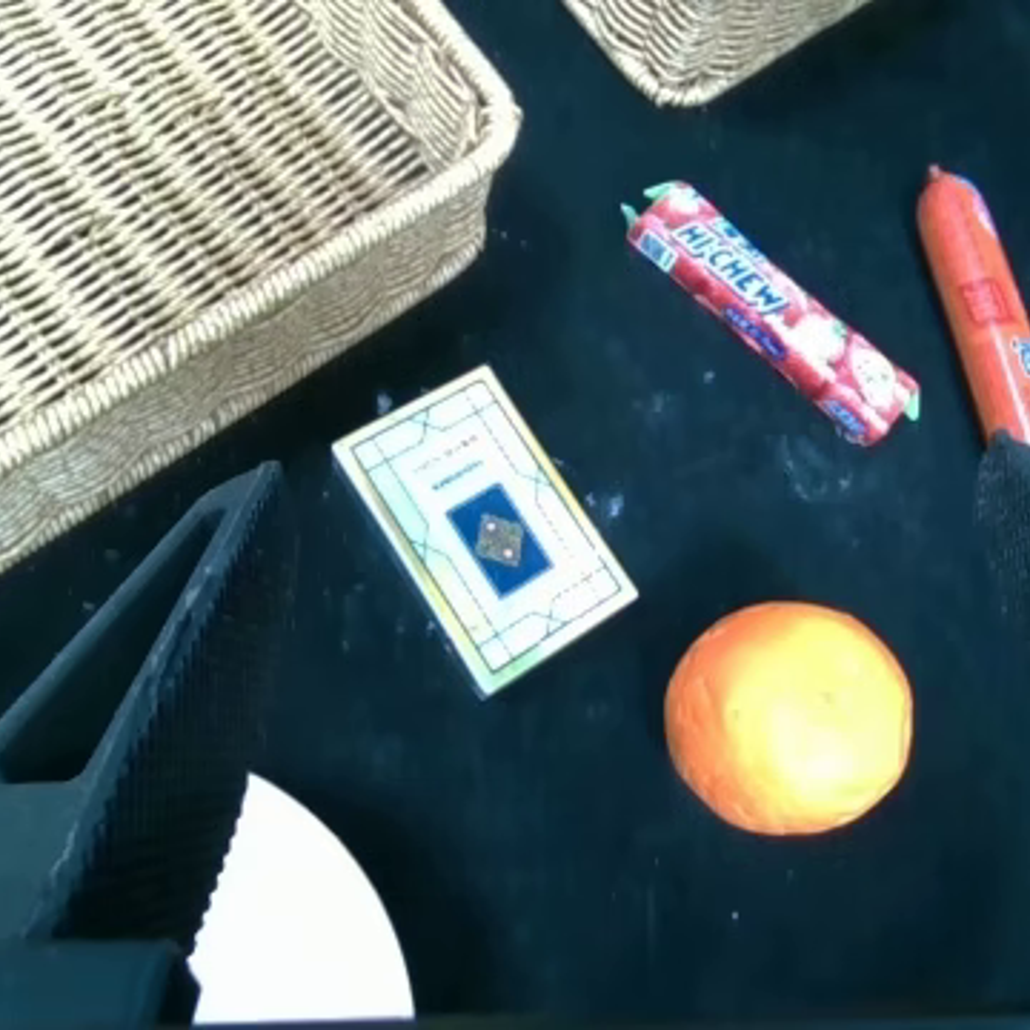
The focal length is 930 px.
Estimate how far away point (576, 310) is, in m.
0.348
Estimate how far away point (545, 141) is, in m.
0.367
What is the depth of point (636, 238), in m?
0.356
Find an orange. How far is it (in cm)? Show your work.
Position in the image: (791, 705)
Opposite edges: (668, 719), (911, 719)
Apparent span = 911 - 668 = 243 px
Real span ≈ 7.0 cm
Depth = focal length · real span / apparent span = 930 · 7.0 / 243 = 26.8 cm
